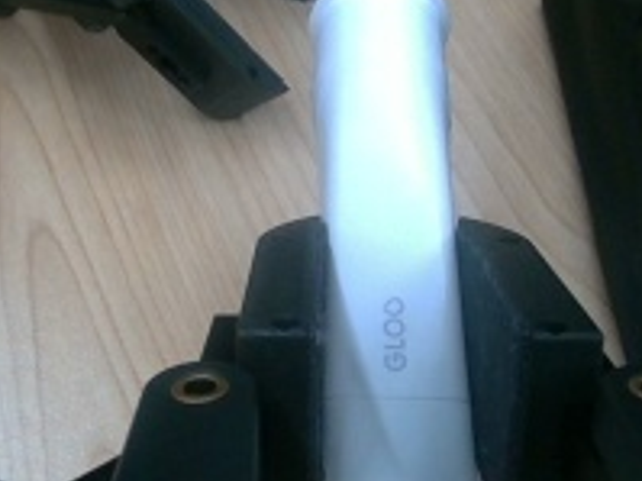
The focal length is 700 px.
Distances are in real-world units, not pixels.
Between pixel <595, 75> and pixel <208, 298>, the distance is 114 millimeters.
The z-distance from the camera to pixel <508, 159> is 198 millimeters.
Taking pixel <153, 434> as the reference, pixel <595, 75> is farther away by 116 millimeters.
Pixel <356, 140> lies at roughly 113 millimeters from the camera.
